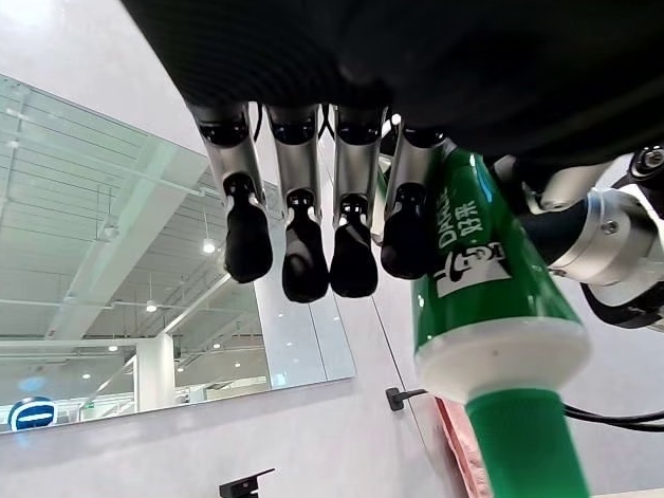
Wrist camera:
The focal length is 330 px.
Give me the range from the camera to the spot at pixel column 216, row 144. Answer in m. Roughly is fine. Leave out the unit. 0.11
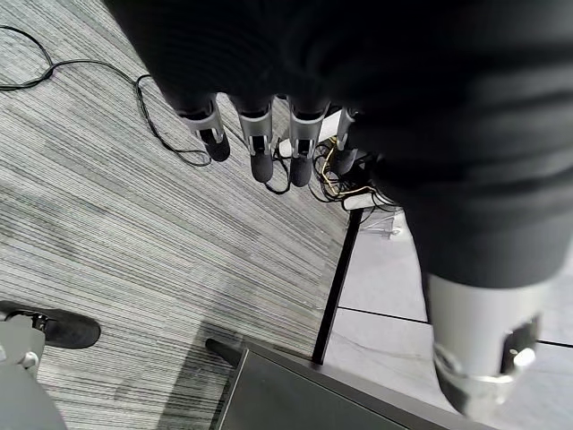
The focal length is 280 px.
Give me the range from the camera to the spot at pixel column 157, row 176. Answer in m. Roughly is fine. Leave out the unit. 0.70
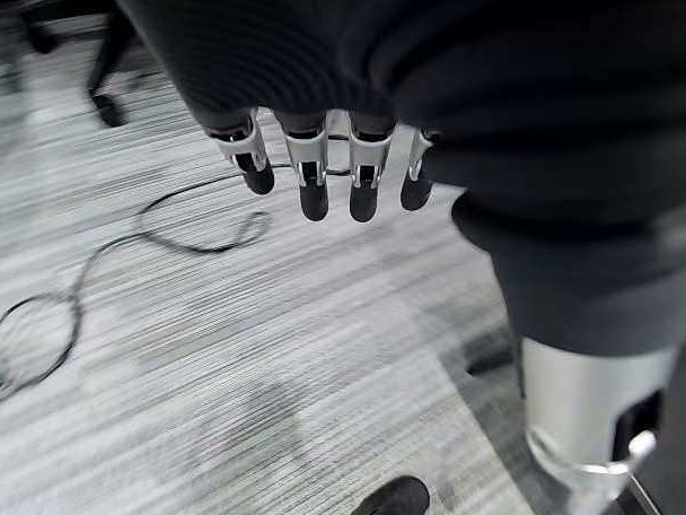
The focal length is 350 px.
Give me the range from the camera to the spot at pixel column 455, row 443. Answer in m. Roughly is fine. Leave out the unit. 0.58
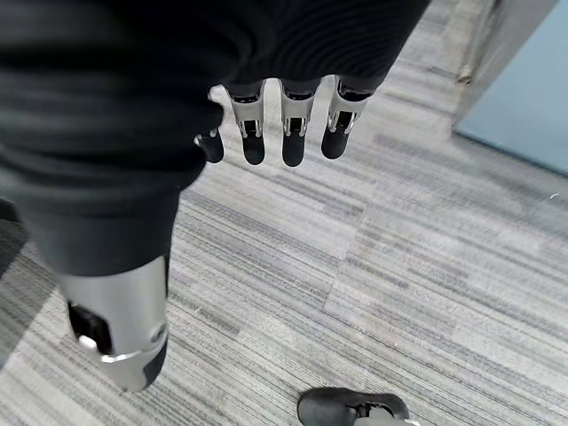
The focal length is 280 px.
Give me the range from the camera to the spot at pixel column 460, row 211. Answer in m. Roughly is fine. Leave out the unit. 0.57
